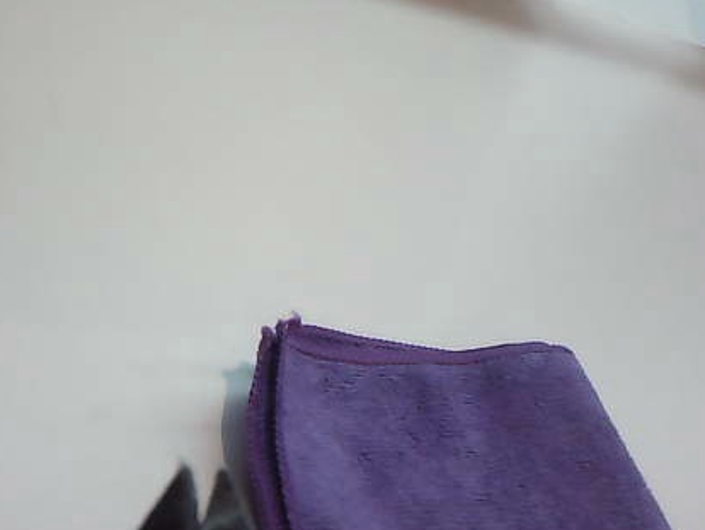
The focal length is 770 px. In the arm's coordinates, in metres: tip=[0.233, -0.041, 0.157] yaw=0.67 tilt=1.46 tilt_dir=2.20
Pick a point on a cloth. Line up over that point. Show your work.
Cloth: at (467, 478)
Going straight down, the gripper lands: below the picture
Offset right in the picture ≈ 0.122 m
Offset up in the picture ≈ 0.110 m
Picture right, in the arm's axes = (cos(yaw), sin(yaw)) = (cos(0.67), sin(0.67)) = (0.784, 0.621)
Picture up, in the arm's axes = (-sin(yaw), cos(yaw)) = (-0.621, 0.784)
Move = offset right × picture right + offset up × picture up = 0.122 × (0.784, 0.621) + 0.110 × (-0.621, 0.784) = (0.027, 0.162) m
Goal = tip + move = (0.233, -0.041) + (0.027, 0.162) = (0.260, 0.121) m
Length of the move = √(0.027² + 0.162²) = 0.164 m
Lined up before the move (within 0.02 m)? 0.164 ≥ 0.02, so no
